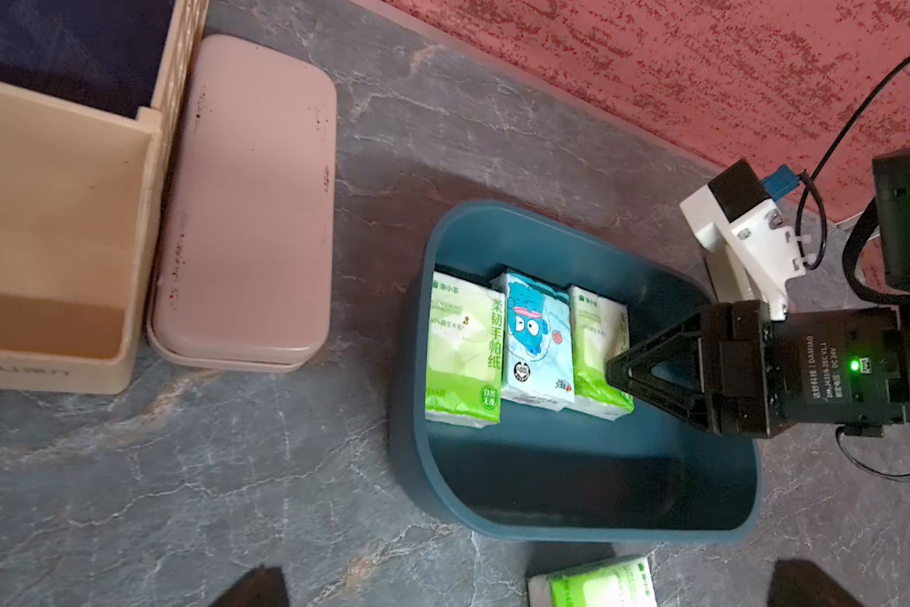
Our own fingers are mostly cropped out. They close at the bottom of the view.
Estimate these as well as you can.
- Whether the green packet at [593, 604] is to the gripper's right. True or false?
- true
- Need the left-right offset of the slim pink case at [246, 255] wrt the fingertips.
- left 13.0cm
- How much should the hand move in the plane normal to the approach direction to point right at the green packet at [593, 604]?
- right 3.4cm / down 17.1cm
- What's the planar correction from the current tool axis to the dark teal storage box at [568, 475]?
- right 2.4cm / down 15.0cm
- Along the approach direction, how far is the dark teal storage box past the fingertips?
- 17.9cm
